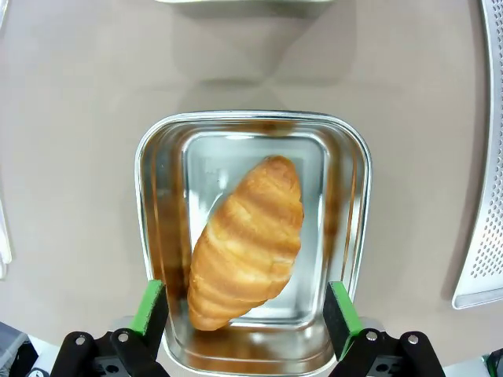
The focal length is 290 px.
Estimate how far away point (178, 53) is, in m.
0.18
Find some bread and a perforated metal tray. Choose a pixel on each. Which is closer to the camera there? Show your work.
Bread: at (247, 247), depth ≈ 16.7 cm
Perforated metal tray: at (479, 287), depth ≈ 21.5 cm
Comparison: 16.7 < 21.5
Closer to the camera: bread
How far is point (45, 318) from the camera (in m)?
0.28
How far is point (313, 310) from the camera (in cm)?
21.8
